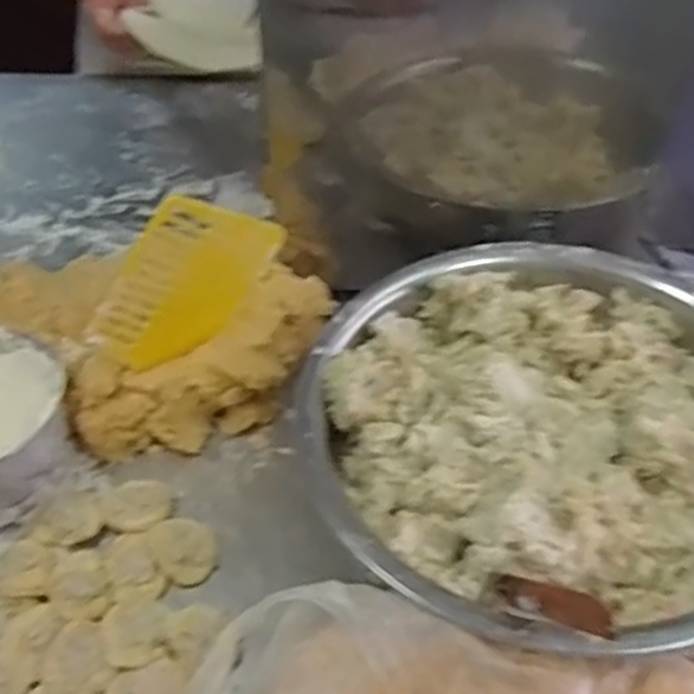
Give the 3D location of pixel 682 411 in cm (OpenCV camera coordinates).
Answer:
(25.1, 4.9, 61.6)

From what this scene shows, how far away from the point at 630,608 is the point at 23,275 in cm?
66.3

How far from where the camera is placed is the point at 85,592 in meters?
0.63

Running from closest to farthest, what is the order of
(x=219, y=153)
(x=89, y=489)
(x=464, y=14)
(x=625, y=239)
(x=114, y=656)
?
(x=114, y=656)
(x=89, y=489)
(x=625, y=239)
(x=219, y=153)
(x=464, y=14)

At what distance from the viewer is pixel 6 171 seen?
1.10m

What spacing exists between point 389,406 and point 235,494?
0.16 m

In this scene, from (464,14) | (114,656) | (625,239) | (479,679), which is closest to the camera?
(479,679)

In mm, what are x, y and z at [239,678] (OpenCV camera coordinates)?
(-72, 223, 559)

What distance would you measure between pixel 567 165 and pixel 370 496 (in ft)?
1.48

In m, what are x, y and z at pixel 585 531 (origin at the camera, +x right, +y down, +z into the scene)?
(0.166, 0.128, 0.572)

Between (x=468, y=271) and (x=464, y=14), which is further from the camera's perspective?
(x=464, y=14)

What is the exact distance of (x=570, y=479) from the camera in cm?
60.8

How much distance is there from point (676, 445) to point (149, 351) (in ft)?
1.48

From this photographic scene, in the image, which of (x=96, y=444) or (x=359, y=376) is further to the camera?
(x=96, y=444)

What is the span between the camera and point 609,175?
89.9cm

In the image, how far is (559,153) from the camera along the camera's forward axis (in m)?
0.88

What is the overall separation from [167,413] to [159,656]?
21.4 cm

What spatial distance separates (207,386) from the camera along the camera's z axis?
0.73m

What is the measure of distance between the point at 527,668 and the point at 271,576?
0.23 metres

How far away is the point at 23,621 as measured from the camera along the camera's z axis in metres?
0.61

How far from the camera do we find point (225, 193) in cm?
104.8

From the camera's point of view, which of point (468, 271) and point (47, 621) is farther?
point (468, 271)

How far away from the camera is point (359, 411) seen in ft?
2.10
